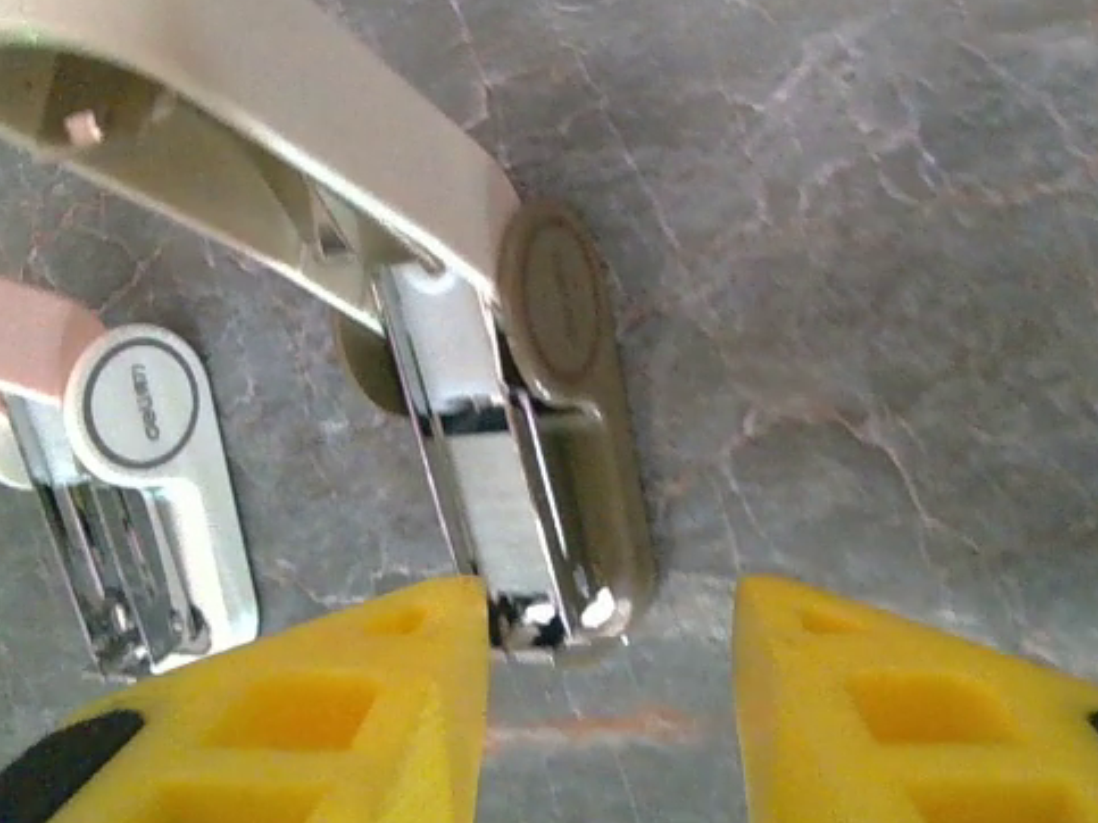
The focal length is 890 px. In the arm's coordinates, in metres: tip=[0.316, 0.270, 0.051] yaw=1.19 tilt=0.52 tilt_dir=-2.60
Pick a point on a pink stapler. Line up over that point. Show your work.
Pink stapler: pixel (126, 471)
Spot straight below the gripper: (709, 505)
Offset right in the image ≈ -0.087 m
Offset up in the image ≈ 0.000 m
Image right, in the arm's axes = (cos(yaw), sin(yaw)) = (cos(1.19), sin(1.19)) = (0.372, 0.928)
Image up, in the arm's axes = (-sin(yaw), cos(yaw)) = (-0.928, 0.372)
Move = offset right · image right + offset up · image up = -0.087 · (0.372, 0.928) + 0.000 · (-0.928, 0.372) = (-0.032, -0.081) m
Goal = tip + move = (0.316, 0.270) + (-0.032, -0.081) = (0.284, 0.189) m
Distance to move = √((-0.032)² + (-0.081)²) = 0.087 m
Lined up before the move (within 0.02 m)? 0.087 ≥ 0.02, so no
